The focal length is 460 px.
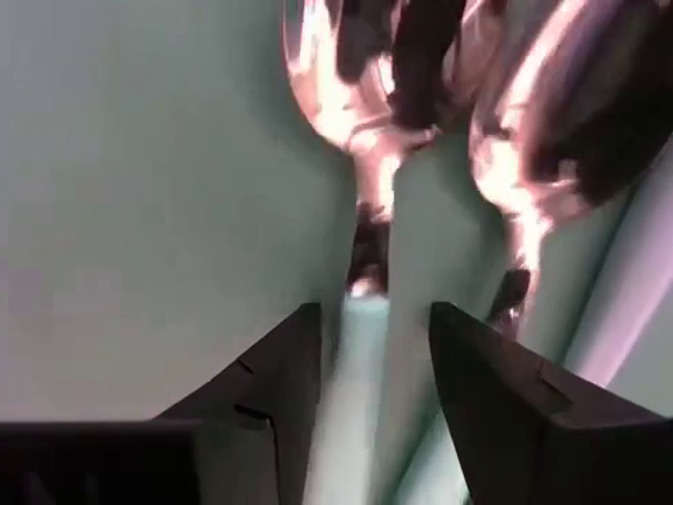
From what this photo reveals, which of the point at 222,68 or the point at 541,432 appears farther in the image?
the point at 222,68

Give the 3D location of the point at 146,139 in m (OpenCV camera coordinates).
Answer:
(-0.040, -0.024, 0.097)

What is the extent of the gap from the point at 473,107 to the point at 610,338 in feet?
0.224

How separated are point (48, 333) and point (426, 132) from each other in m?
0.104

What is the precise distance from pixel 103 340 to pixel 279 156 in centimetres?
6.6

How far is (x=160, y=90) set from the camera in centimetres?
9.3

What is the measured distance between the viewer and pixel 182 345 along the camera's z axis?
0.116 metres

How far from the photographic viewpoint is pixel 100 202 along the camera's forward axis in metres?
0.102

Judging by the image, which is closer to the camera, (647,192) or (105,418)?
(647,192)

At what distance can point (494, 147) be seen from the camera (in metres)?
0.093

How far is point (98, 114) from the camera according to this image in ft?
0.312

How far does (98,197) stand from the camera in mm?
102

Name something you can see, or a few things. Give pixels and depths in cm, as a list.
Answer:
- teal spoon (366, 155): 9.5 cm

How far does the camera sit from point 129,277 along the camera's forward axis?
109 mm

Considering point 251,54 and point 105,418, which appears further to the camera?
point 105,418

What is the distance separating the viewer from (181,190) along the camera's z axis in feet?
0.332

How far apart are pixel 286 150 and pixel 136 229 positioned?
0.039m

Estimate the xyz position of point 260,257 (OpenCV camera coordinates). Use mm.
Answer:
(-18, 1, 107)
